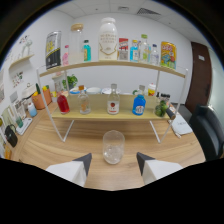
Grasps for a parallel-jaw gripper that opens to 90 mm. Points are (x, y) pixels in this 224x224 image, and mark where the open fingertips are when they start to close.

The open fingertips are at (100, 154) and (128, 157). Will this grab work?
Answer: No

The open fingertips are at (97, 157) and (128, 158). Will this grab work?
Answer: No

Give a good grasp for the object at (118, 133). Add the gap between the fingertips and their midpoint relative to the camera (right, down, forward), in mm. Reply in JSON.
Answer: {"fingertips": [[100, 143], [127, 144]], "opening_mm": 83, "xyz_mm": [5, 96, 253]}

